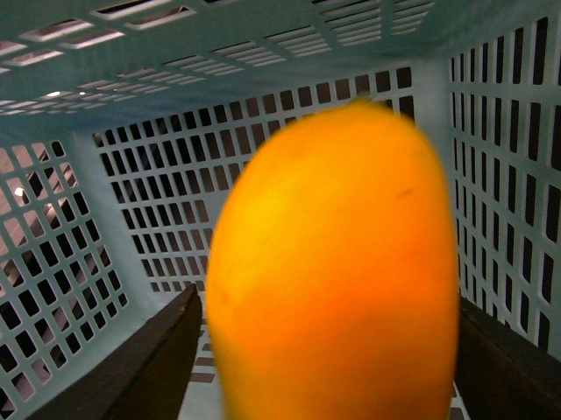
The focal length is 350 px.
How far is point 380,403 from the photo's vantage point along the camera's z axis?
72 millimetres

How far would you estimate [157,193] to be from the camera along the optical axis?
32.2 cm

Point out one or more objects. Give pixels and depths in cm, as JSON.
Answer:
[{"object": "mango", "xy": [333, 263], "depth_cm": 7.0}]

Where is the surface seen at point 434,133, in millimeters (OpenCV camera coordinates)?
(109, -57, 246)

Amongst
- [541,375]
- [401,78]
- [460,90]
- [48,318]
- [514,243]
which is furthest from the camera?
[48,318]

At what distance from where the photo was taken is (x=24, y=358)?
0.269 meters

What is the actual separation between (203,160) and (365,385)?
10.06 inches

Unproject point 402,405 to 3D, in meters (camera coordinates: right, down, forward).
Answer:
(0.026, 0.041, 0.074)

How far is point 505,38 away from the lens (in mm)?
139

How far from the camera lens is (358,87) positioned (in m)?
0.245

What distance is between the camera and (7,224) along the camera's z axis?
26.8 cm

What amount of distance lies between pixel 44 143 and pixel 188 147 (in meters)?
0.121

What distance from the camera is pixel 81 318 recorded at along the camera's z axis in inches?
12.43

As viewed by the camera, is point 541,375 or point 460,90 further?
point 460,90

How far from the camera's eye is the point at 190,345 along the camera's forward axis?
0.083 meters

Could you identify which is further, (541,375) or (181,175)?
(181,175)

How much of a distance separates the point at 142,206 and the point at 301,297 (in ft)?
0.944

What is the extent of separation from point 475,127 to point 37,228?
33.0cm
